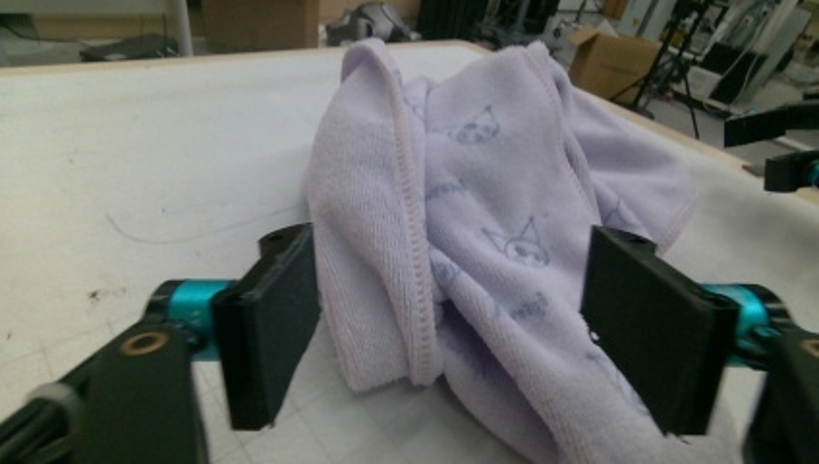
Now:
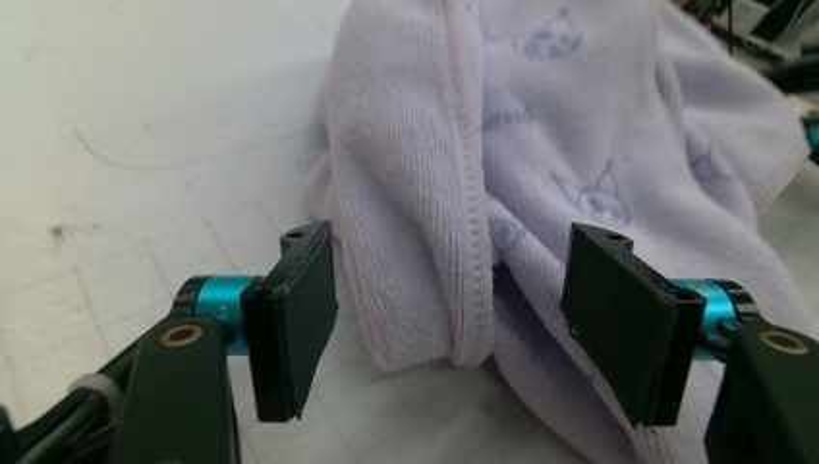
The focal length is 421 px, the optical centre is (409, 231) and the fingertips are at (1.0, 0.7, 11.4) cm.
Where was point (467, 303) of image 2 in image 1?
[414, 328]
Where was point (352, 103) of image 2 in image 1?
[326, 184]
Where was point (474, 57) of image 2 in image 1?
[416, 145]
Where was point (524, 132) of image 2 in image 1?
[458, 198]
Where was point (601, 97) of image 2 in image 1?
[519, 169]
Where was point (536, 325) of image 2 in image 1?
[477, 348]
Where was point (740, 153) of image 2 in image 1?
[646, 206]
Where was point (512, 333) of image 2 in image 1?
[457, 355]
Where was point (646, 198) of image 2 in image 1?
[560, 244]
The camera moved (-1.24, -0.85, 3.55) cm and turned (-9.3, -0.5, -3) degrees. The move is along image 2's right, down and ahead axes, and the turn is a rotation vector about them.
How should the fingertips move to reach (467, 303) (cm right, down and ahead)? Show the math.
Same point in image 1: (414, 328)
Lens distortion: small
Corrected for the turn = (414, 328) rotated by (9.3, 0.5, 3) degrees = (414, 258)
Parallax in x = 414 - 467 = -53 px
Pixels from centre = 414 - 409 = 5 px
Depth = (focal length * move right - pixels from centre * move ahead) / parallax = (421 * (-1.24) - 5 * 3.55) / (-53) = (-522.04 - 17.75) / (-53) = -539.79 / (-53) = 10.2 cm
Right of the camera = (x - centre x) * depth / focal length = (467 - 409) * 10.2 / 421 = 1.4 cm
Down from the camera = (y - centre y) * depth / focal length = (303 - 231) * 10.2 / 421 = 1.7 cm
From the fingertips = (right, down, depth) - fingertips = (1.4, 1.7, 10.2) - (1.0, 0.7, 11.4) = (0.4, 1.0, -1.2) cm
Would closing now pinch that exact spot? yes
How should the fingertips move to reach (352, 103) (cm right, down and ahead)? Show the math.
Same point in image 1: (326, 184)
Lens distortion: small
Corrected for the turn = (326, 184) rotated by (9.3, 0.5, 3) degrees = (332, 109)
Parallax in x = 332 - 352 = -20 px
Pixels from centre = 332 - 409 = -77 px
Depth = (focal length * move right - pixels from centre * move ahead) / parallax = (421 * (-1.24) - (-77) * 3.55) / (-20) = (-522.04 - (-273.35)) / (-20) = -248.69 / (-20) = 12.4 cm
Right of the camera = (x - centre x) * depth / focal length = (352 - 409) * 12.4 / 421 = -1.7 cm
Down from the camera = (y - centre y) * depth / focal length = (103 - 231) * 12.4 / 421 = -3.8 cm
From the fingertips = (right, down, depth) - fingertips = (-1.7, -3.8, 12.4) - (1.0, 0.7, 11.4) = (-2.7, -4.5, 1.0) cm
Would closing now pinch that exact spot? no
